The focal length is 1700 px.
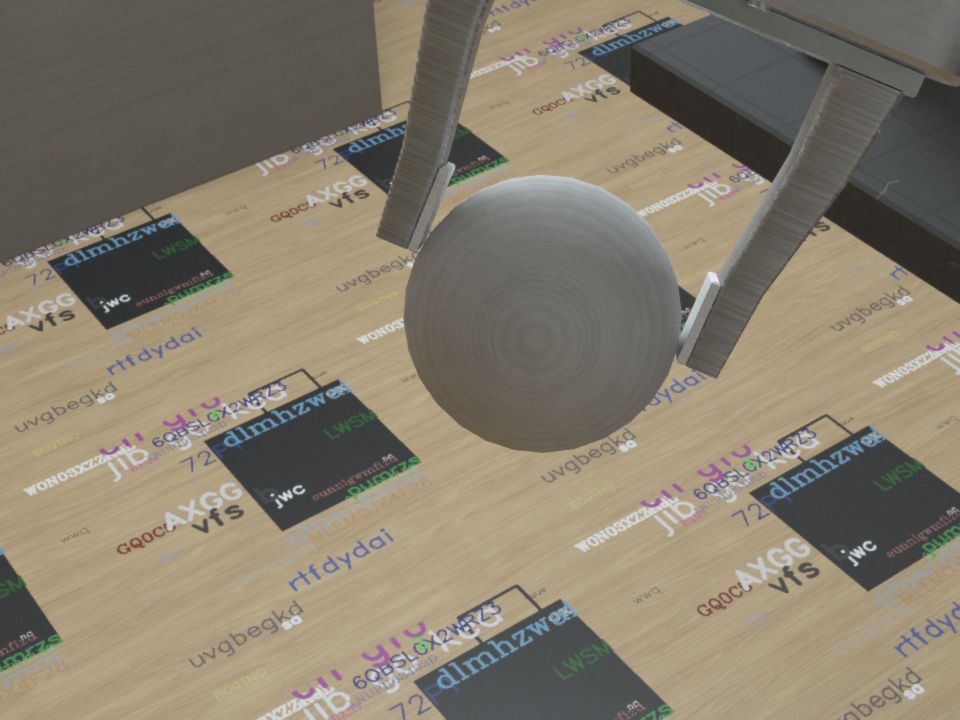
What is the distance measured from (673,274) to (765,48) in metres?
0.492

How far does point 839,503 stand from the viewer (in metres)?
1.654

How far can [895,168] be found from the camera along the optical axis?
0.776 metres

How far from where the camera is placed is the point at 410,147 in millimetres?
397

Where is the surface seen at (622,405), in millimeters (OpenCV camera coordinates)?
(33, 10, 393)

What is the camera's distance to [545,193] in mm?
392

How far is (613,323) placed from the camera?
0.381 metres

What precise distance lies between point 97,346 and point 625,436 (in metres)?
0.596

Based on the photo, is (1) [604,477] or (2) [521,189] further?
(1) [604,477]

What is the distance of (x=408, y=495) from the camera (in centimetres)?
168.4

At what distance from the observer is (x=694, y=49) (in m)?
0.865

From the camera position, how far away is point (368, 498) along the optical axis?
168.3cm

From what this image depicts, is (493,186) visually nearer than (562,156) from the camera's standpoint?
Yes

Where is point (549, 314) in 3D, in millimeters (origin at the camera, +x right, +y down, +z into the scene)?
(15, -10, 378)

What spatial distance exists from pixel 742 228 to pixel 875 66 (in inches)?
64.58

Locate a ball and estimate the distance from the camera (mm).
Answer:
(542, 314), 378 mm

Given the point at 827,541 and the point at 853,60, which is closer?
the point at 853,60
